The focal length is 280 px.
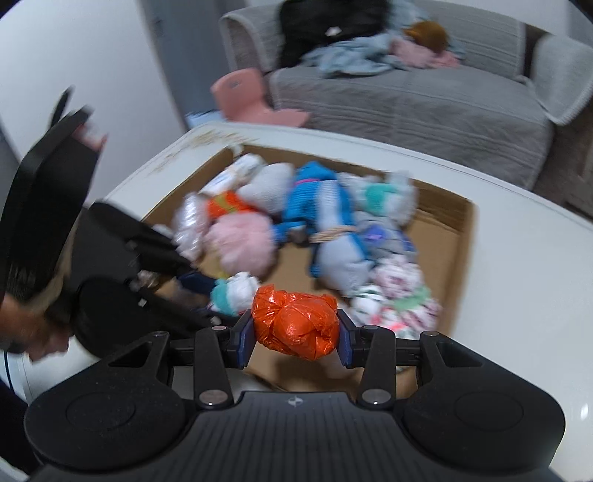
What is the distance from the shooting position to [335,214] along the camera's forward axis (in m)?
0.201

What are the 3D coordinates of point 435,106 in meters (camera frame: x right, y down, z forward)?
(0.367, -0.416, 0.610)

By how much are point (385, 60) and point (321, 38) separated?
0.233 meters

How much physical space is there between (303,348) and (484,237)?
24.8 centimetres

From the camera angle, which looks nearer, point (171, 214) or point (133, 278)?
point (133, 278)

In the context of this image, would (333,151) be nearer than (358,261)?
No

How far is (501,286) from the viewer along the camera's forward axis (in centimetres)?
20.7

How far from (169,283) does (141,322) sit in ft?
0.403

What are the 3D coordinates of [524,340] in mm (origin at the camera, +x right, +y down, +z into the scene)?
(191, 73, 170)

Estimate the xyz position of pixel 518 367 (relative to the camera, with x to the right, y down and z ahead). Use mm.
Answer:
(173, 89, 155)

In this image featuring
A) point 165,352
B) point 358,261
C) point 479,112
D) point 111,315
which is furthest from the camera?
point 479,112

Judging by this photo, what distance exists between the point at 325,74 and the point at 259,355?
2.944ft

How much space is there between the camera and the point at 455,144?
2.124 ft

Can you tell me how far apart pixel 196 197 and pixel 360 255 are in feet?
0.558

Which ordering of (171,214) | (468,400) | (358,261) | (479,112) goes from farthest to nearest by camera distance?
1. (479,112)
2. (171,214)
3. (358,261)
4. (468,400)

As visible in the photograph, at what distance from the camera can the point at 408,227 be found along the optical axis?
0.799 ft

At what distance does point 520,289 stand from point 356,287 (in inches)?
6.98

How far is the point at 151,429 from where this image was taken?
0.041 m

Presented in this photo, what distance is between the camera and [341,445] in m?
0.041

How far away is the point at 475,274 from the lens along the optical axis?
0.218 meters

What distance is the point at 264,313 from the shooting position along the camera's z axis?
121mm

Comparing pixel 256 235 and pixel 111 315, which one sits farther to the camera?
pixel 256 235

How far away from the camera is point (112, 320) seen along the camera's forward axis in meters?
0.114
